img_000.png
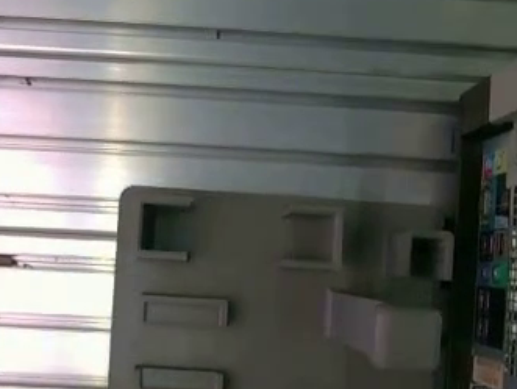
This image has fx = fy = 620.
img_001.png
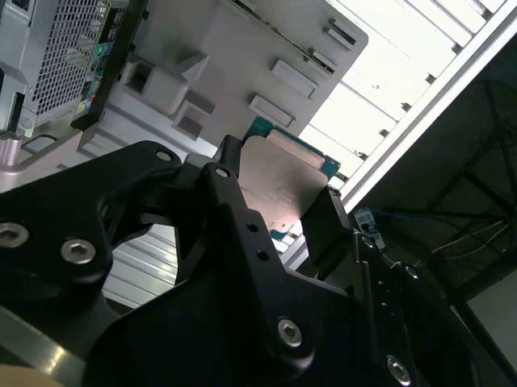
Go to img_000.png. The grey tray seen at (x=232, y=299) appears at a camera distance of 404 mm.
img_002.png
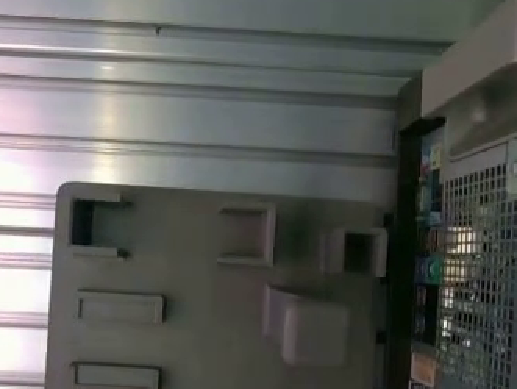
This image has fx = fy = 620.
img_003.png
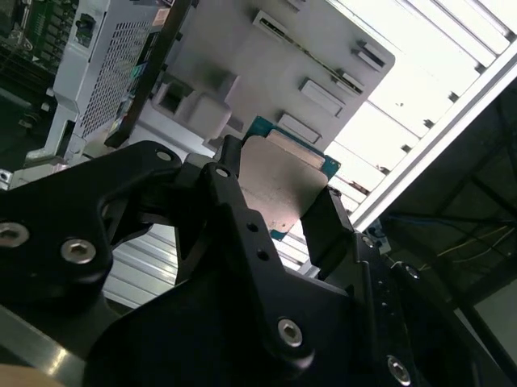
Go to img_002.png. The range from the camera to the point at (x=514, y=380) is 272 mm.
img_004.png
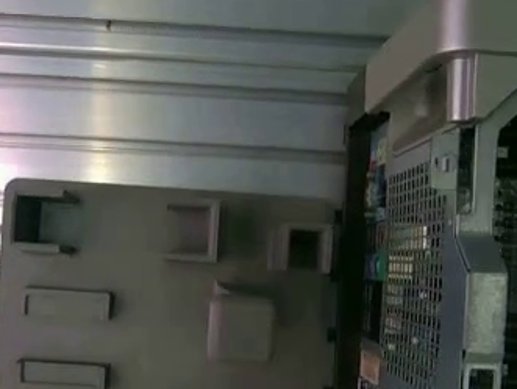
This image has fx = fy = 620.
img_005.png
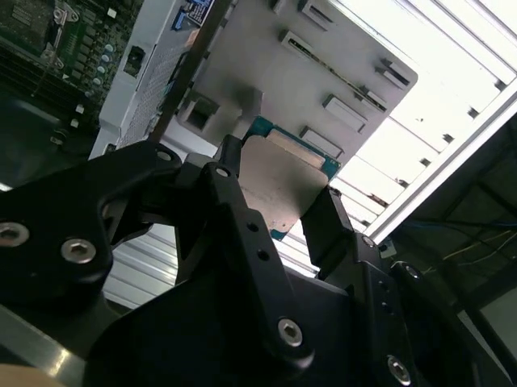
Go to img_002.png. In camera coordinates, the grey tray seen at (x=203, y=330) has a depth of 398 mm.
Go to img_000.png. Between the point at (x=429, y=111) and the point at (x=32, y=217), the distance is 278 mm.
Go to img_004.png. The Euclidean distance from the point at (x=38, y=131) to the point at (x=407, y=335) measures 264 mm.
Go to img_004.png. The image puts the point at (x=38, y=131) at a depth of 405 mm.
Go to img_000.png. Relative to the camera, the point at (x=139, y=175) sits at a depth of 413 mm.
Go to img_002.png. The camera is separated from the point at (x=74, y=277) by 392 mm.
